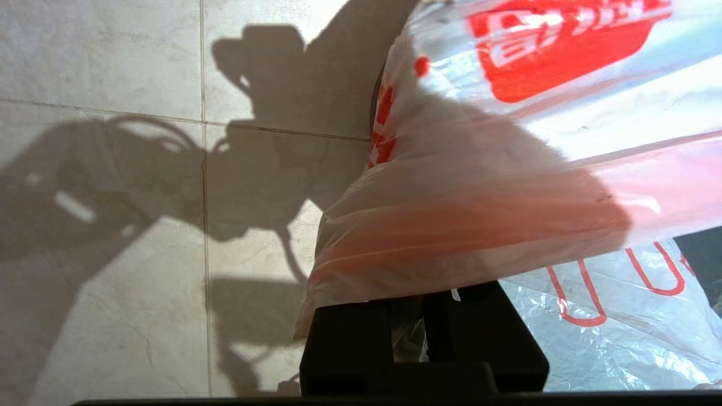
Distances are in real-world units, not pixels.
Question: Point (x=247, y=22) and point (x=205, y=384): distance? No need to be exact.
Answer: 40 centimetres.

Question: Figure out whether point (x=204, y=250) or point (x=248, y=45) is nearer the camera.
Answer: Point (x=248, y=45).

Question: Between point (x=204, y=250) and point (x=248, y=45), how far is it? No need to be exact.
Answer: 21 centimetres.

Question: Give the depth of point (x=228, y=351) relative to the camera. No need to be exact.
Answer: 43 centimetres.

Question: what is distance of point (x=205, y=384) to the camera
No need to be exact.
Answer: 44 centimetres.

